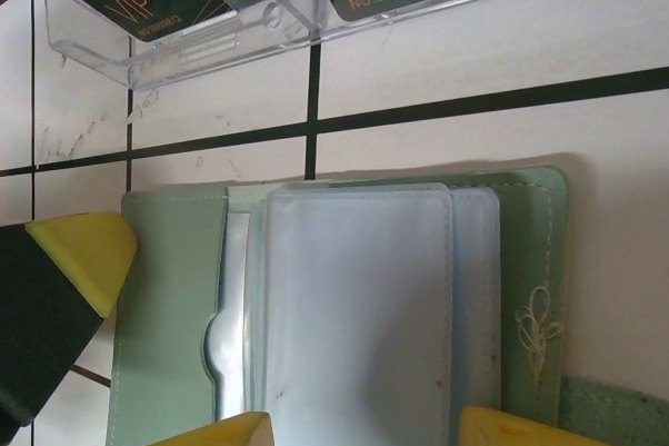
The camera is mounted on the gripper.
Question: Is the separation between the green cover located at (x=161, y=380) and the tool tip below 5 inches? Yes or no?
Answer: Yes.

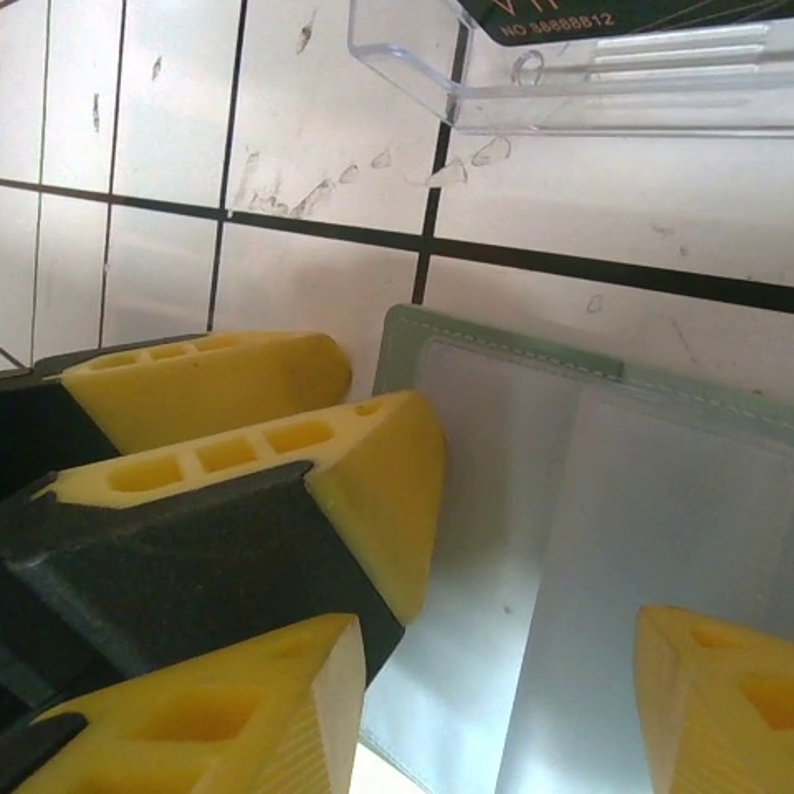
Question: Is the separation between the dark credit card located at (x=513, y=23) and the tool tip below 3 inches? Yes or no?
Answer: No.

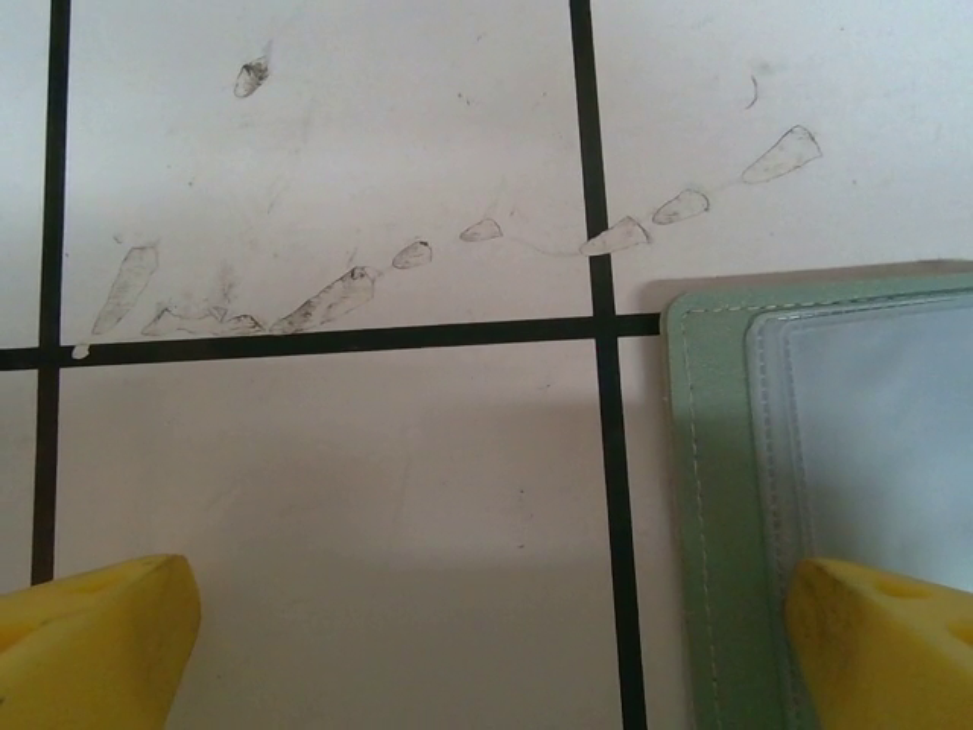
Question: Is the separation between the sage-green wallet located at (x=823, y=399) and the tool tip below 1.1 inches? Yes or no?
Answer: No.

